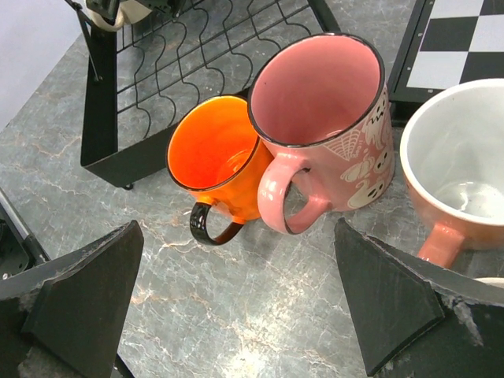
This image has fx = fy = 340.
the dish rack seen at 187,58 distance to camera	18.5 inches
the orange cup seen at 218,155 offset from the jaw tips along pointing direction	5.9 inches
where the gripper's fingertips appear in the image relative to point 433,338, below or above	Above
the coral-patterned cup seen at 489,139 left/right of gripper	Right
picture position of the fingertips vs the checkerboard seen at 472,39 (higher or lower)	Lower
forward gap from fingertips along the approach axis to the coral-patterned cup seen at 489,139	3.0 inches
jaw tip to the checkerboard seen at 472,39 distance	10.0 inches
